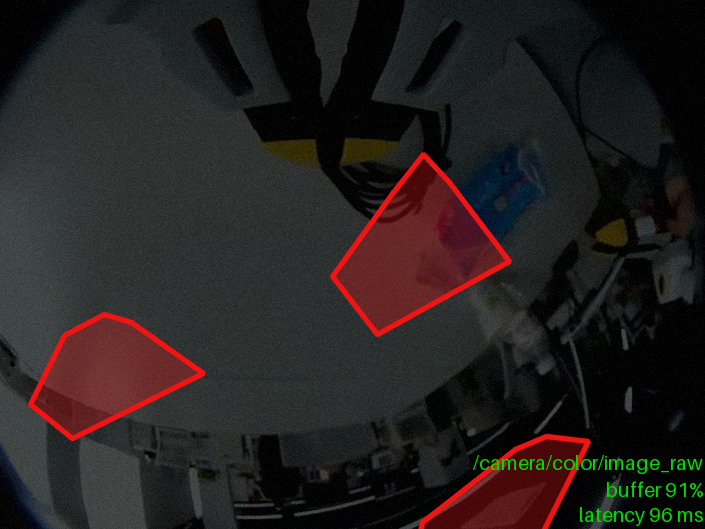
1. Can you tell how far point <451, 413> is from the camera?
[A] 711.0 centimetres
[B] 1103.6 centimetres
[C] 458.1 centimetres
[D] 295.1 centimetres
D
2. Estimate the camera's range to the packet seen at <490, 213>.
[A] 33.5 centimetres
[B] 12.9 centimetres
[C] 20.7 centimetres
C
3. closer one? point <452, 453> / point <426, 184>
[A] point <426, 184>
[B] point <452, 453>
A
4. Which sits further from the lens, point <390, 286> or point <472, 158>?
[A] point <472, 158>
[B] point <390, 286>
B
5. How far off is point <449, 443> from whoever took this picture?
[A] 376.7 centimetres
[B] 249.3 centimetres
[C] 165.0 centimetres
B
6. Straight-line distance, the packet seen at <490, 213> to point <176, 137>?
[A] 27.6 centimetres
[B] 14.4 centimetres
A
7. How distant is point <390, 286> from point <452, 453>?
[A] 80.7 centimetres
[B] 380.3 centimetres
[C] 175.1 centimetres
B
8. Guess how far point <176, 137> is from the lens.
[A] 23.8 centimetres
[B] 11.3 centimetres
B
